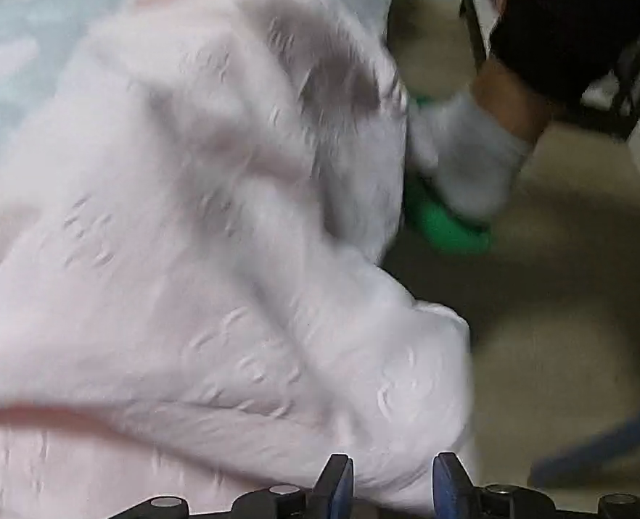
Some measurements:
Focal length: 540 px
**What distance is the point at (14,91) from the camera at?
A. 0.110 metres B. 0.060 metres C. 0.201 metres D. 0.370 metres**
D

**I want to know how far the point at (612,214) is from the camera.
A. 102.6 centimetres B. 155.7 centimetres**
A

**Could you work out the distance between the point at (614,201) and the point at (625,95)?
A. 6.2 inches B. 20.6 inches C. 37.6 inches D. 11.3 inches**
D

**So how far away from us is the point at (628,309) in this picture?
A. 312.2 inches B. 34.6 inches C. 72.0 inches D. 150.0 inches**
B

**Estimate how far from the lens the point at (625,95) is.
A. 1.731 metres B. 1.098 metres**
B

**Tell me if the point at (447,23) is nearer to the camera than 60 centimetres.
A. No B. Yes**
A

